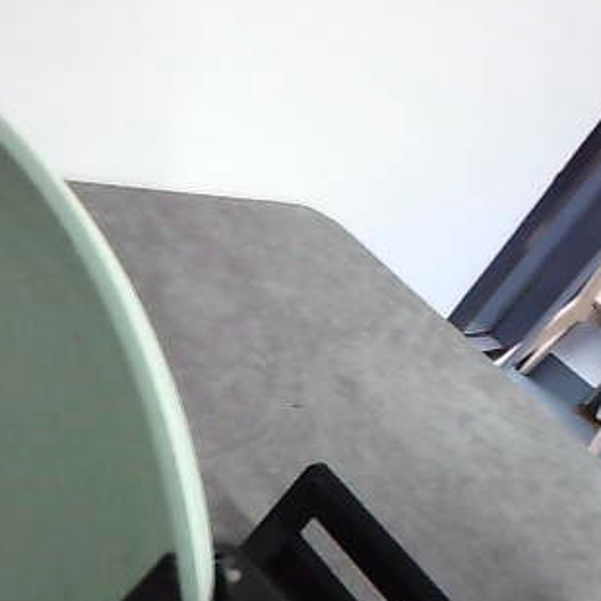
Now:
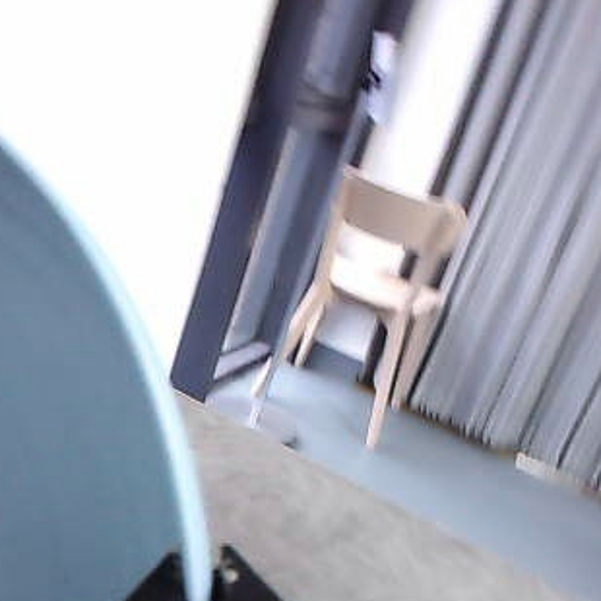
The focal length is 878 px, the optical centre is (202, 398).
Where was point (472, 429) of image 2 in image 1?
out of view
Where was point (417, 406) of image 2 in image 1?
out of view
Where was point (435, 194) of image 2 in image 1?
out of view
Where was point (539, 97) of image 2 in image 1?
out of view
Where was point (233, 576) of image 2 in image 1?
on the gripper
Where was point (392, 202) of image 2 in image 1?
out of view
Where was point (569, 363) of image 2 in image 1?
out of view
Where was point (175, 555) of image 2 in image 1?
on the gripper
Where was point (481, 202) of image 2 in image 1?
out of view
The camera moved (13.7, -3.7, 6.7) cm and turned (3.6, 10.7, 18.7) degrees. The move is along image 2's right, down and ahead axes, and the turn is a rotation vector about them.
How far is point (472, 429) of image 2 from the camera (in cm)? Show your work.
In image 1: out of view, so can't triangulate
Estimated depth ≈ 296.5 cm
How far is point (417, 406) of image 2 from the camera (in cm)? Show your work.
In image 1: out of view, so can't triangulate
Estimated depth ≈ 302.8 cm
